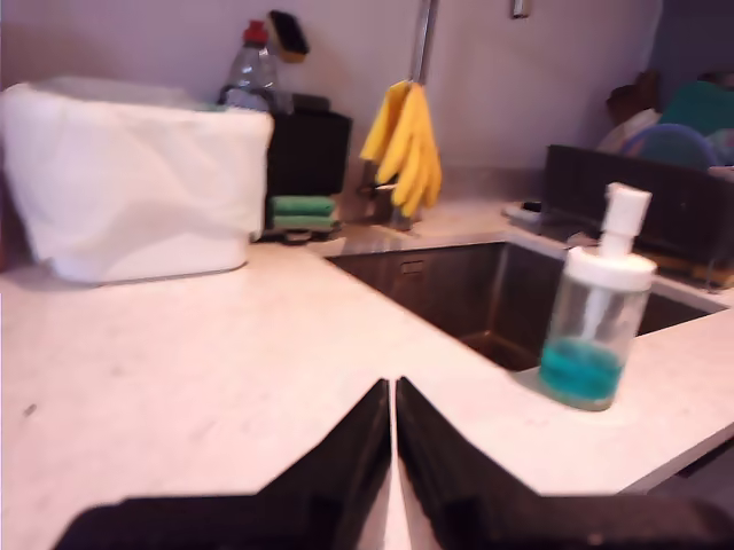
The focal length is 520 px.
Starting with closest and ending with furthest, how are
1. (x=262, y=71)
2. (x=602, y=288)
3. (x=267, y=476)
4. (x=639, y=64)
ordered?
(x=267, y=476) → (x=602, y=288) → (x=262, y=71) → (x=639, y=64)

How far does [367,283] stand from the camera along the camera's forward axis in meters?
0.802

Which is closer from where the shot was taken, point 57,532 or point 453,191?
point 57,532

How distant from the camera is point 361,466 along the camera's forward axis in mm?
88

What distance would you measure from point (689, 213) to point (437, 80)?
17.77 inches

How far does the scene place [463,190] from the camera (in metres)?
1.013

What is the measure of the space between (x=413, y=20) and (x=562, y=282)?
605 mm

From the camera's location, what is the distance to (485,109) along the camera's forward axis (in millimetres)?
971

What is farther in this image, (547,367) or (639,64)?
(639,64)

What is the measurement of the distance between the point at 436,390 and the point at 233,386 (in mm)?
148

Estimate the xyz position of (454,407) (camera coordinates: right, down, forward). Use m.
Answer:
(0.054, 0.088, 0.374)

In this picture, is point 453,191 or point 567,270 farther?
point 453,191

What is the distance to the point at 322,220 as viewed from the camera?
737 millimetres

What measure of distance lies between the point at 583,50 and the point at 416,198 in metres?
0.584

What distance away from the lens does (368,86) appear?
827 millimetres

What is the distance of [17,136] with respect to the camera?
44.4 centimetres

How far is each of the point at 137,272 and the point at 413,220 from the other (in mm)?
518

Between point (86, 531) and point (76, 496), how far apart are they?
0.793 ft

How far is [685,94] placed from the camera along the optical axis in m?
0.823

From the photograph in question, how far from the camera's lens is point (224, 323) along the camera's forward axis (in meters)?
0.452

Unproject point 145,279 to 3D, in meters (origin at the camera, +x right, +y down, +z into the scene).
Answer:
(-0.239, -0.007, 0.530)

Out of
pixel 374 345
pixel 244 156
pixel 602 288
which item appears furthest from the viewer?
pixel 244 156

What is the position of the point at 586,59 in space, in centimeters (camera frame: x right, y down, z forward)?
(42.5, -46.8, 107.4)
